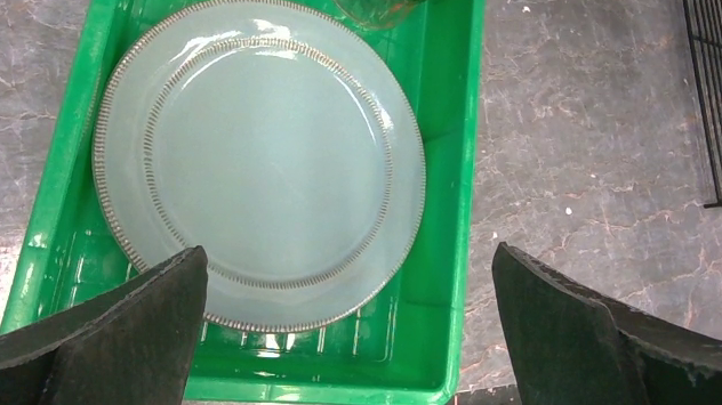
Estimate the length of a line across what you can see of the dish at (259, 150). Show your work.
True size ~ 21.8 cm
Edge pixels: (120, 60), (401, 263)
Size in pixels = sqrt((401 - 120)**2 + (263 - 60)**2) = 347 px
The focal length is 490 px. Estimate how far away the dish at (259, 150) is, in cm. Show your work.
Depth = focal length * true size / size in pixels = 490 * 21.8 / 347 = 30.8 cm
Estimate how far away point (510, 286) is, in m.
0.133
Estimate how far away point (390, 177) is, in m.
0.360
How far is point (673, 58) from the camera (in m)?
0.595
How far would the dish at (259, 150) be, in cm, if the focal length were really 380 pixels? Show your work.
Depth = focal length * true size / size in pixels = 380 * 21.8 / 347 = 23.9 cm
